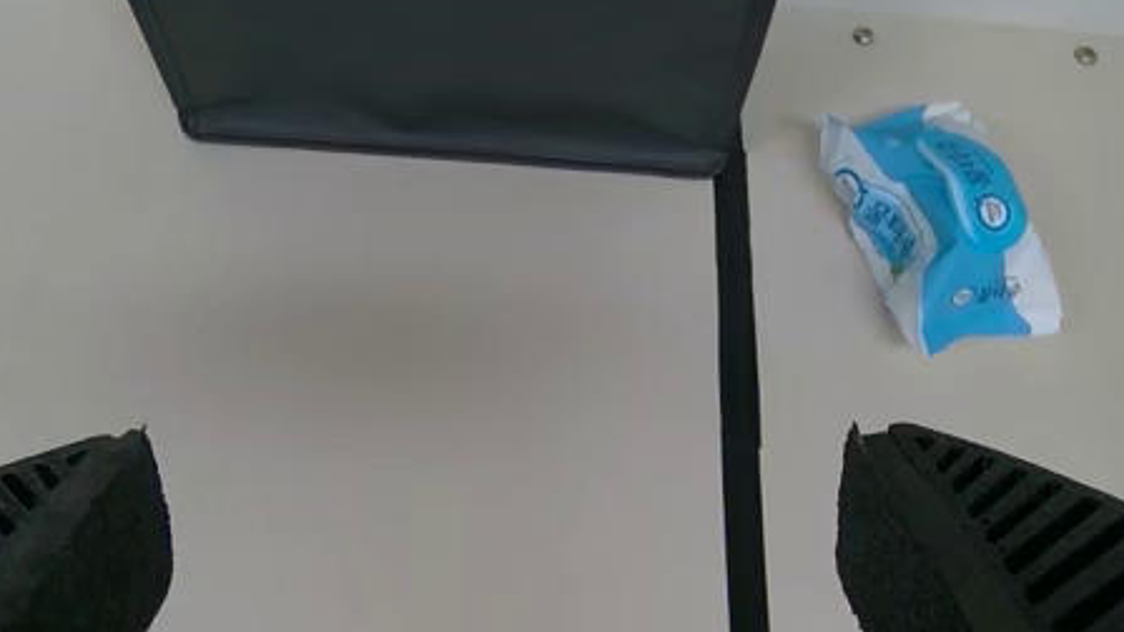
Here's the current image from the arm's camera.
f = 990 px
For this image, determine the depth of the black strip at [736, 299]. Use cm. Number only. 50.6
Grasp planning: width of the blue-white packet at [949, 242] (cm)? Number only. 7.9
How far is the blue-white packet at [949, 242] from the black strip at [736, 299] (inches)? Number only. 4.2
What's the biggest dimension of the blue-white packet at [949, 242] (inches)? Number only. 5.1
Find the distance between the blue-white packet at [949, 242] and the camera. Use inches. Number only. 18.2
